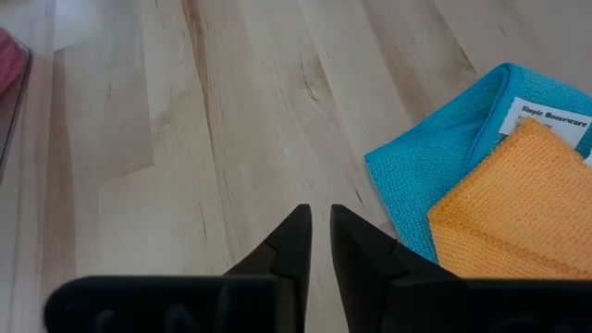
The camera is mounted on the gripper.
Input: Which side border of the image, left or right, has more space between it and the blue towel located at (x=420, y=165)?
a) left b) right
Output: a
Input: If one arm comes in from the left edge of the photo and another from the right, which arm is farther from the white label located at (x=568, y=124), left or right?
a) right b) left
Output: b
Input: Which half of the photo should I crop off to keep the white label located at (x=568, y=124), right or left?
a) right b) left
Output: b
